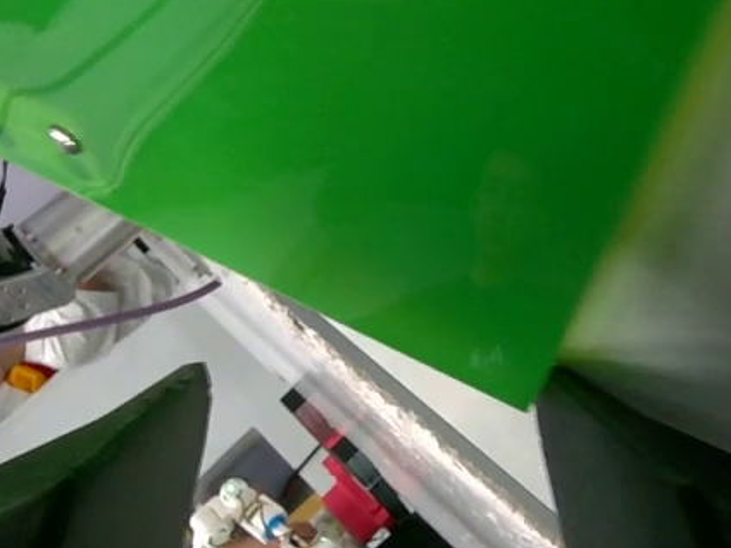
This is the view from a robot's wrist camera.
which of pixel (366, 471) and pixel (331, 371) does the camera see from farther away
Tell me briefly.
=> That's pixel (366, 471).
which of pixel (668, 445) and pixel (12, 230) does the camera see from farther away
Tell me briefly.
=> That's pixel (12, 230).
which of pixel (687, 316) and pixel (507, 486) does the camera see from farther away
Tell me briefly.
=> That's pixel (507, 486).
Tell me the distance from the viewpoint to pixel (676, 16). Give it in centimeters. No need to be exact. Tell me briefly.
=> Looks like 6 cm.
What's the length of the vector from pixel (366, 471) to pixel (687, 316) (centimeters)? No need to be exact. Tell me briefly.
=> About 87 cm apart.
